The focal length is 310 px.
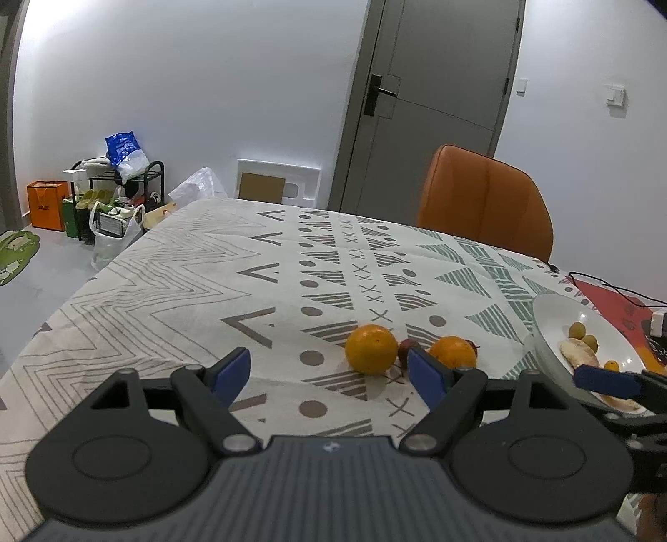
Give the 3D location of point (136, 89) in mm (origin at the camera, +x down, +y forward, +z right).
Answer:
(-1114, 1309, -1149)

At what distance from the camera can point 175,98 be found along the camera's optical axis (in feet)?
4.512

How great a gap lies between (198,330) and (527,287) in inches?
18.09

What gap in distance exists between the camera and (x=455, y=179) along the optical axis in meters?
0.717

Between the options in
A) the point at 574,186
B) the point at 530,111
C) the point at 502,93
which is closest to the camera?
the point at 574,186

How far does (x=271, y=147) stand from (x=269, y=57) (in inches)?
20.38

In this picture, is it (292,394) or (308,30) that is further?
(308,30)

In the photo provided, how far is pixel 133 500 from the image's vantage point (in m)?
0.036

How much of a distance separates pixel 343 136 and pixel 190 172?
0.902 metres

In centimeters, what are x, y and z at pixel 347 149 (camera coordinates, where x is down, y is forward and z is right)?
(-69.8, 158.5, 8.9)

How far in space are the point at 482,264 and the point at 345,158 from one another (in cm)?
133.5

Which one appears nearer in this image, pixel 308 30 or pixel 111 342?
pixel 111 342

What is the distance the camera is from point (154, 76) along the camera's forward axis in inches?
50.52

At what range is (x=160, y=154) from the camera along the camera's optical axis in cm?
153.5

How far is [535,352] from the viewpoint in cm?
28.0

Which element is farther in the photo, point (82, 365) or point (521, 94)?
point (521, 94)

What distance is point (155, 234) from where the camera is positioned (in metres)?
0.352

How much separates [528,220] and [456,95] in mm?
1062

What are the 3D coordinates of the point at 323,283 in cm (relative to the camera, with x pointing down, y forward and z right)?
(0.5, 32.3, -0.8)

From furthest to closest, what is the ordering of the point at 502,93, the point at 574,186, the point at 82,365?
the point at 502,93
the point at 574,186
the point at 82,365

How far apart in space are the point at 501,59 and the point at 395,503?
2.048 metres

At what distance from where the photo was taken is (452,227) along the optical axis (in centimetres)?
74.0

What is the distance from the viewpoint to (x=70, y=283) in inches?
48.49
